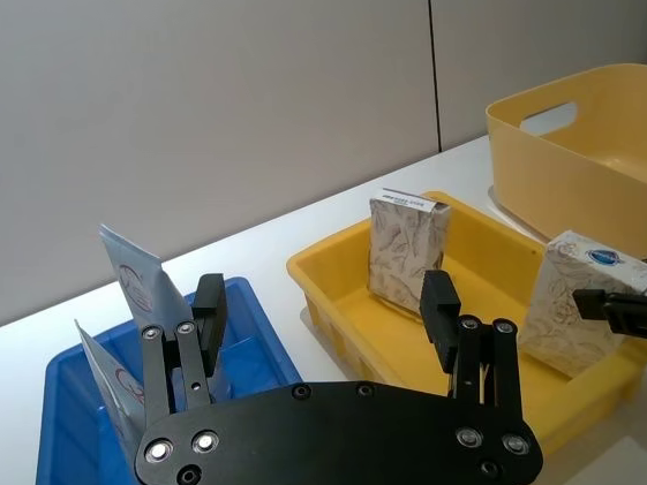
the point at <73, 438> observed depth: 13 inches
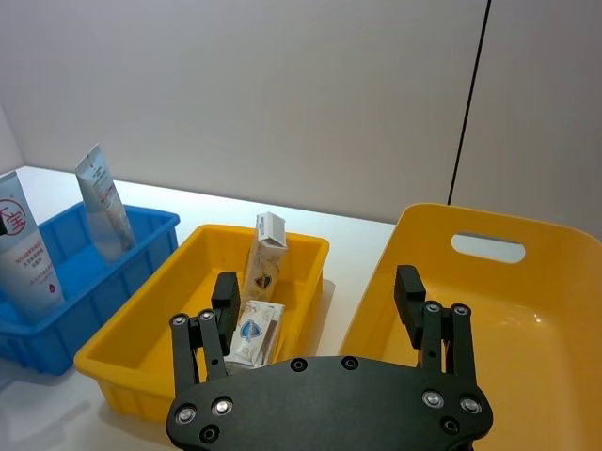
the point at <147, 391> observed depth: 11 inches
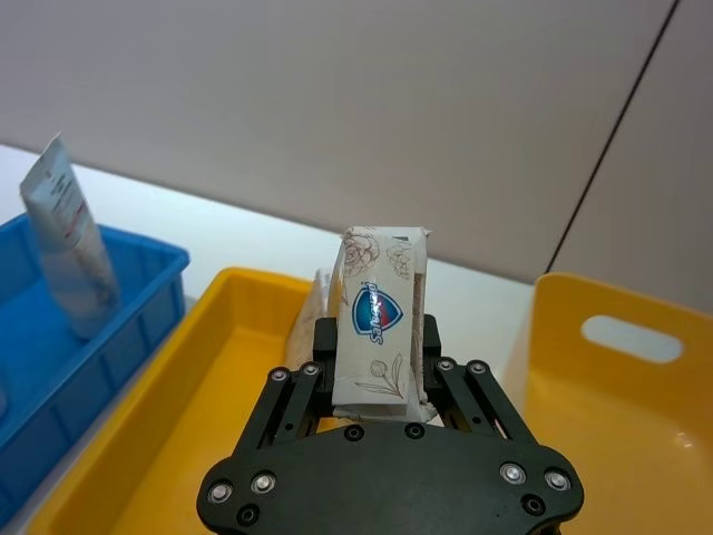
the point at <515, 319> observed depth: 20 inches
